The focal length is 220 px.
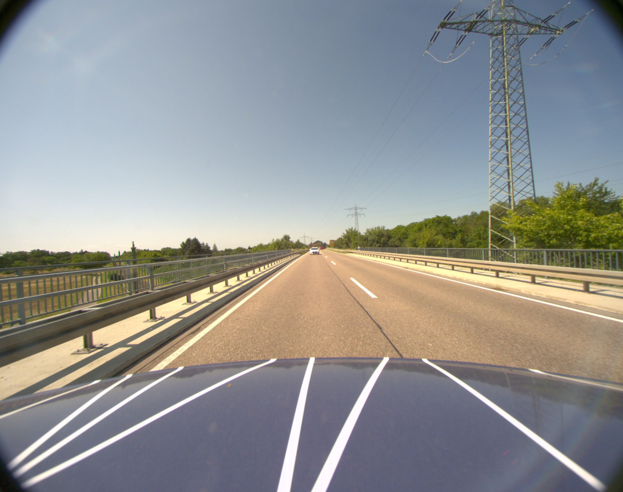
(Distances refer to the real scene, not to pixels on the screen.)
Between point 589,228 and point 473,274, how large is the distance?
4.88 m

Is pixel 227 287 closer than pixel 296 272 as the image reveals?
Yes

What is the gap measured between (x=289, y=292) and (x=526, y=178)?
31334 millimetres

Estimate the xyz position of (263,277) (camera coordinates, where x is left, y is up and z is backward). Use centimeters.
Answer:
(271, -157, -1194)

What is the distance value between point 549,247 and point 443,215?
6412 centimetres

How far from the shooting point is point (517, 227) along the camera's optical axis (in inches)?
465

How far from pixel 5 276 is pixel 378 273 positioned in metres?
12.5

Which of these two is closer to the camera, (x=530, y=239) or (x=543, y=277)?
(x=543, y=277)

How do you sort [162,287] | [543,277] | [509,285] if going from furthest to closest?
[162,287] > [509,285] > [543,277]

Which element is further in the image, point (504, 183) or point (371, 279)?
point (504, 183)

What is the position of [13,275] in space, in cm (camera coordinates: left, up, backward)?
(605, -56, -442)

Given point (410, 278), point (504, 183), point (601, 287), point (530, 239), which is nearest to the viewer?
point (601, 287)

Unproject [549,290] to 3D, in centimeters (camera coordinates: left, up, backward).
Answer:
(-685, -122, -633)

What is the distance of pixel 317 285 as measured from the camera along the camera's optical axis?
9.13 m

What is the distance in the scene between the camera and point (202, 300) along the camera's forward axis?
6.92m

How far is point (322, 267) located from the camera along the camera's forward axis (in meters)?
16.1

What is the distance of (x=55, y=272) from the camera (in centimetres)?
517

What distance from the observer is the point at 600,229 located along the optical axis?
29.9 feet

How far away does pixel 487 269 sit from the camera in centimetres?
820

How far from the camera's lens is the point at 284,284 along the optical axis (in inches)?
384

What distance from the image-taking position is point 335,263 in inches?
733

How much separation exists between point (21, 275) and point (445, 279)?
42.2ft

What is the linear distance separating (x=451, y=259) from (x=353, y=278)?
6.24 meters
